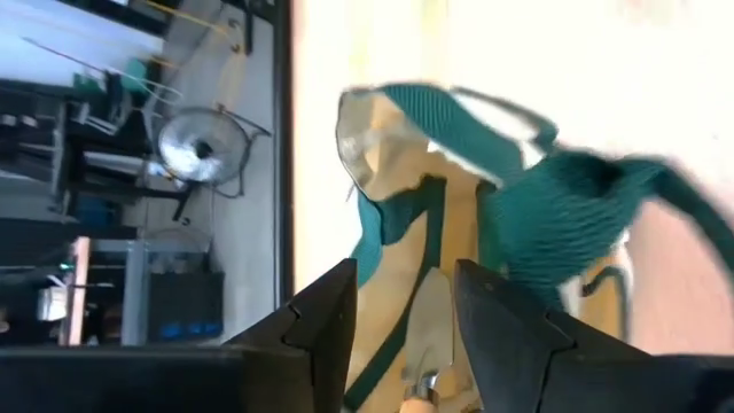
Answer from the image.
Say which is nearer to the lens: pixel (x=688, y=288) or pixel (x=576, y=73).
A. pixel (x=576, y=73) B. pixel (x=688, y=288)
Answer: B. pixel (x=688, y=288)
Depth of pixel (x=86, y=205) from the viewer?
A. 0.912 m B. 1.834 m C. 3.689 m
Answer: C. 3.689 m
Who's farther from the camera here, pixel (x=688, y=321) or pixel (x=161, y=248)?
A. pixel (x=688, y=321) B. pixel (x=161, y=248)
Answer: B. pixel (x=161, y=248)
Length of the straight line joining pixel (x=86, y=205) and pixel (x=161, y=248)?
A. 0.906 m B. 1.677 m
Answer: B. 1.677 m
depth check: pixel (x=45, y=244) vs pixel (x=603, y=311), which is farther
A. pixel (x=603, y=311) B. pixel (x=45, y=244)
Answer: B. pixel (x=45, y=244)
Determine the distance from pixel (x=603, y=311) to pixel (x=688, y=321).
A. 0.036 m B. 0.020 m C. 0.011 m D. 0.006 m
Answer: A. 0.036 m
